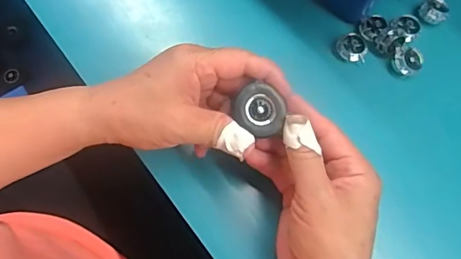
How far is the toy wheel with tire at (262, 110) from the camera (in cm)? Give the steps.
Edges: (258, 81), (258, 139)
Physical size ~ 4.1 cm
Size in the image = 139 - 81 = 58 px
Focal length ~ 470 px
Depth = focal length * physical size / size in the image = 470 * 4.1 / 58 = 33.2 cm
